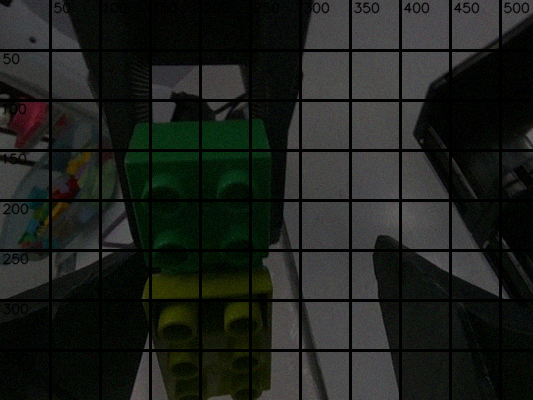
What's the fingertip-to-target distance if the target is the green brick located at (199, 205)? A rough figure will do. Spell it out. Six centimetres.
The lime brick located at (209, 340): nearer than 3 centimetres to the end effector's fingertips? No.
